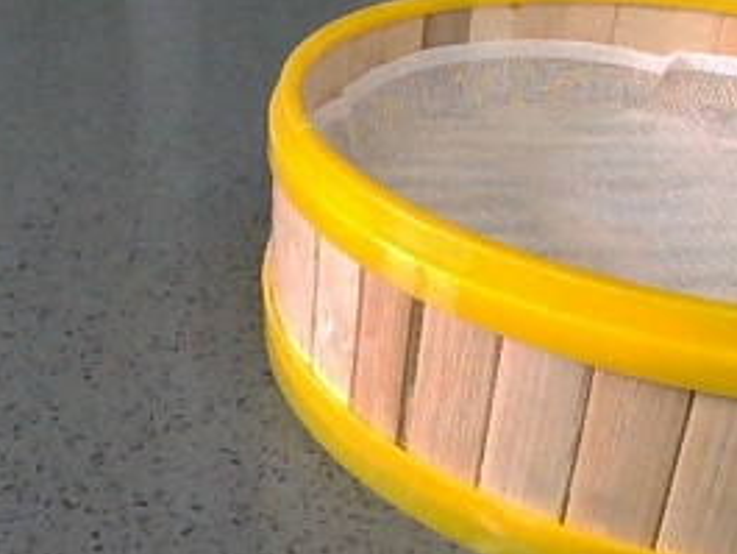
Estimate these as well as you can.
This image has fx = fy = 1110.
### what is distance of the spot at (401, 491) to the camera
[1] 966 mm
[2] 231 mm
[3] 472 mm
[4] 113 mm
[2]

### How far away does the spot at (543, 62) sit from the point where this was shot?
[1] 565 mm
[2] 374 mm
[2]

### what is distance of the spot at (393, 238) to the camera
[1] 568 mm
[2] 348 mm
[3] 131 mm
[4] 213 mm
[4]

### Nearer to camera: the spot at (716, 82), or the spot at (285, 151)?
[1] the spot at (285, 151)
[2] the spot at (716, 82)
[1]

### Verify: the spot at (15, 137) has smaller depth from the camera than the spot at (654, 410).
[1] No
[2] Yes
[1]

### How distant is the spot at (401, 491) from the spot at (716, 82)?
[1] 437 mm
[2] 213 mm
[2]

